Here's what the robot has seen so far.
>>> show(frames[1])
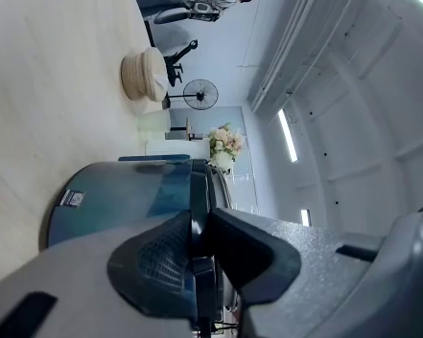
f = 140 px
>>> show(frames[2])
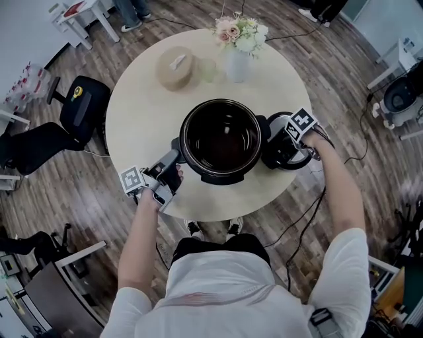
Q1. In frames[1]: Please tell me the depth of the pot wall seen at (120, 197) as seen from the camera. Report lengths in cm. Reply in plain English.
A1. Close to 13 cm.

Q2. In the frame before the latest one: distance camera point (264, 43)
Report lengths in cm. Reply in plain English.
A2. 246 cm from the camera.

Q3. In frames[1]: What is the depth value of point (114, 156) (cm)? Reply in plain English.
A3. It's about 29 cm away.

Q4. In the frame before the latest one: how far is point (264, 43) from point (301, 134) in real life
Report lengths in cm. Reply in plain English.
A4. Just about 249 cm.

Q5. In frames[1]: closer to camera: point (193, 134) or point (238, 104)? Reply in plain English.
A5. Point (193, 134) is nearer the lens.

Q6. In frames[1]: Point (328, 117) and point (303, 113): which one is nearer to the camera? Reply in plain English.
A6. Point (328, 117) is in front.

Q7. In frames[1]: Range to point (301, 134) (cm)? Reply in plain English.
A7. I'd say 350 cm.

